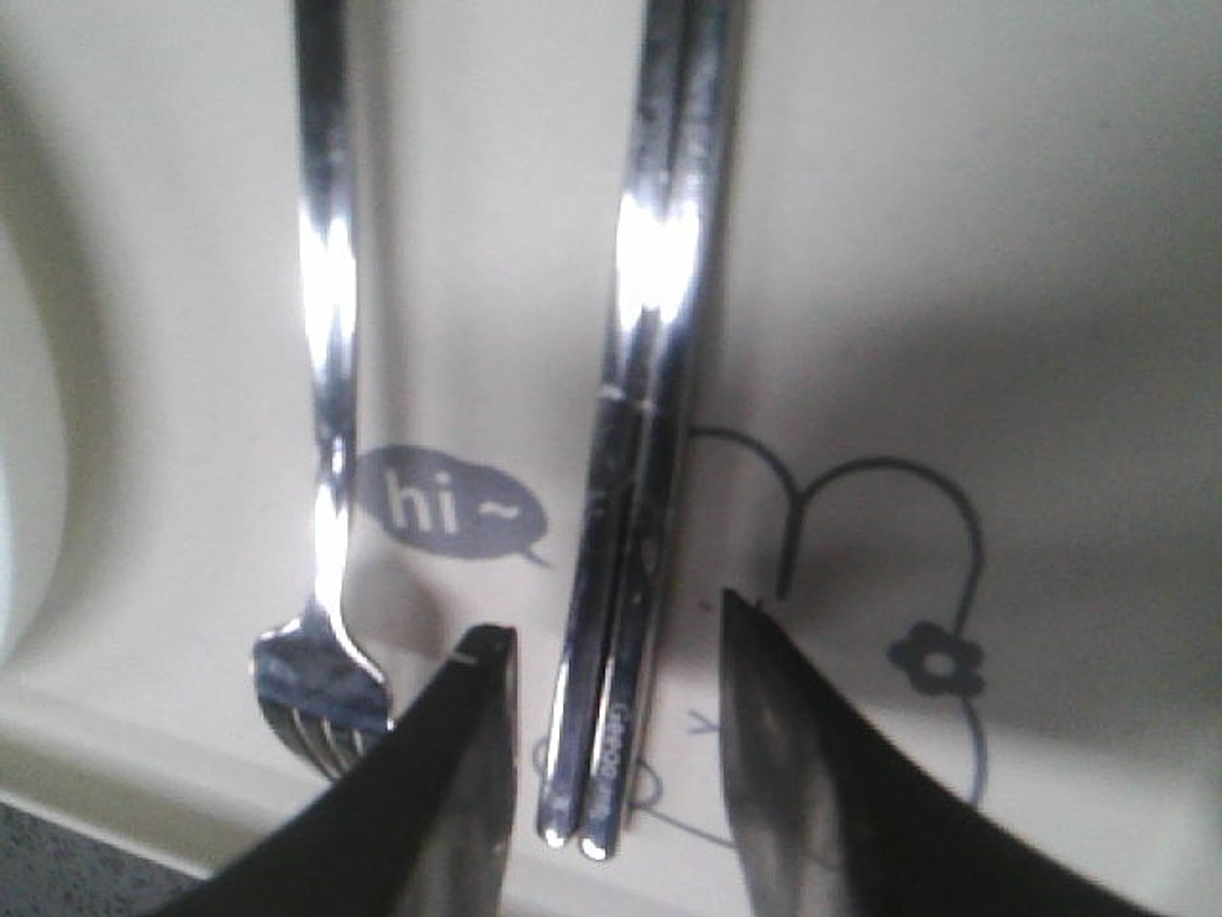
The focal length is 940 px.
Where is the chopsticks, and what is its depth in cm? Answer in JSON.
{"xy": [640, 421], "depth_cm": 12.2}
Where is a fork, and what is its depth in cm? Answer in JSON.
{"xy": [325, 383], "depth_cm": 13.4}
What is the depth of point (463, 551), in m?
0.14
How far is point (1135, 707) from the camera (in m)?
0.12
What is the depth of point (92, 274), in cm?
14.1
